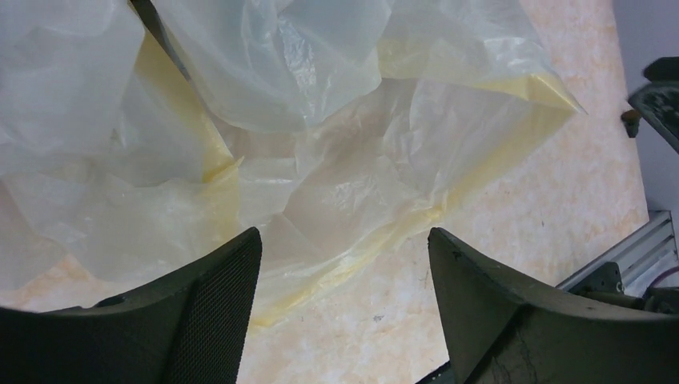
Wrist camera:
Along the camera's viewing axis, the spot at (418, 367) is 33 cm out.
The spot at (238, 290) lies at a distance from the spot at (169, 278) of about 3 cm.
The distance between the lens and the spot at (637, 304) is 39 cm.
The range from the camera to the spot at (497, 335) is 8 cm.
